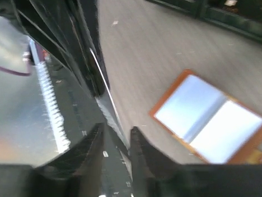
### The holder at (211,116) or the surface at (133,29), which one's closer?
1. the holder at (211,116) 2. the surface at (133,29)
1. the holder at (211,116)

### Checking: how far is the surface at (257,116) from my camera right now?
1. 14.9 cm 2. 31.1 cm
2. 31.1 cm

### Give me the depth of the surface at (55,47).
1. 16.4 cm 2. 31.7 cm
1. 16.4 cm

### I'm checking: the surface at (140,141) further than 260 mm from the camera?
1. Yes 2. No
2. No

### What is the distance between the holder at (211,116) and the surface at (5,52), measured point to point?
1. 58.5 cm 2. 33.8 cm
1. 58.5 cm

